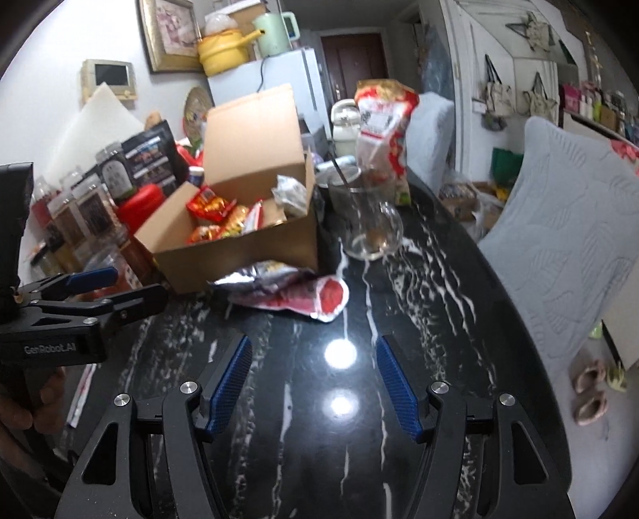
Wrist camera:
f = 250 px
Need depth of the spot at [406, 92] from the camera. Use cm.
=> approximately 29.9 centimeters
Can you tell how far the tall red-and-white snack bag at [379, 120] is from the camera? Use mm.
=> approximately 366 millimeters
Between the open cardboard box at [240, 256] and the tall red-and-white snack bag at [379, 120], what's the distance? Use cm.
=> approximately 33.2 centimeters
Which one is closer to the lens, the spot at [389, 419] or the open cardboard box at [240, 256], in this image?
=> the spot at [389, 419]
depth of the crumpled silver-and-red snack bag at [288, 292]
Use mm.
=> approximately 300 millimeters
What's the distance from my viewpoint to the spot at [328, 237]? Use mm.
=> approximately 393 millimeters
